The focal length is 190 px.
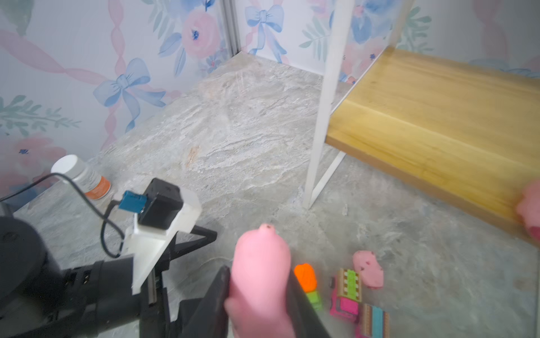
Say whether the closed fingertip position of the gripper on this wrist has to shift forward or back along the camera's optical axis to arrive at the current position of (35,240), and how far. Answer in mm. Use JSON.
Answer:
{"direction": "forward", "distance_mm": 23}

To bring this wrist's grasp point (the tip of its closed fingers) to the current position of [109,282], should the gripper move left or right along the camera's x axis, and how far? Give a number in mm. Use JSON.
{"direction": "left", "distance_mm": 130}

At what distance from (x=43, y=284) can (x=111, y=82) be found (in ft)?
1.57

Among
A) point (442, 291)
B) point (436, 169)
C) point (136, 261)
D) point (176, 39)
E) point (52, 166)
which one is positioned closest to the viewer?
point (436, 169)

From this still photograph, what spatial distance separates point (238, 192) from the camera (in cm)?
35.4

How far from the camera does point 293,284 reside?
77 mm

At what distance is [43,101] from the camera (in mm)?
380

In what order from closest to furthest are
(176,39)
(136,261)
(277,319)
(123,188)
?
(277,319) < (136,261) < (123,188) < (176,39)

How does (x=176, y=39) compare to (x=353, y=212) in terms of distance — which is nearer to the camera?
(x=353, y=212)

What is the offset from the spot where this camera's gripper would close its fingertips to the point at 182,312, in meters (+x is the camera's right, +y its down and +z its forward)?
(-0.061, 0.064, 0.066)

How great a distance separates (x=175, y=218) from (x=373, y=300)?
10.44 inches

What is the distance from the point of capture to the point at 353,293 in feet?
0.74

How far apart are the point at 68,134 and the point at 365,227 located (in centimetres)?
63.8

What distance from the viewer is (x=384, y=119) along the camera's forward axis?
195 millimetres

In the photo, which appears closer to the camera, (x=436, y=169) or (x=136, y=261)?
(x=436, y=169)

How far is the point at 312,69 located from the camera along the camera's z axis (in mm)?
572

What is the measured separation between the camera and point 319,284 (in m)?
0.26

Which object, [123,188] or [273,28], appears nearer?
[123,188]

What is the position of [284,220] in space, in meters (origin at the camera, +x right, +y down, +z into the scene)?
(0.048, 0.080, 0.316)

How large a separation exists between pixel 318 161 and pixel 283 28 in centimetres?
50.3

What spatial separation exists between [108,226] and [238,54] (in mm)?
598

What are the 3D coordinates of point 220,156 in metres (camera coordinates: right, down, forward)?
(-0.075, -0.025, 0.407)

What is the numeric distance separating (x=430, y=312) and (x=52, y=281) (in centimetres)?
38.4

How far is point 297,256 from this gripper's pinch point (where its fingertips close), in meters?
0.21

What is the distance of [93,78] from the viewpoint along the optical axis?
1.405ft

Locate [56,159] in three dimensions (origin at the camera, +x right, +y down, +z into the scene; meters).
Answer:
(-0.459, -0.021, 0.436)

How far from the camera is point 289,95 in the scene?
50.1cm
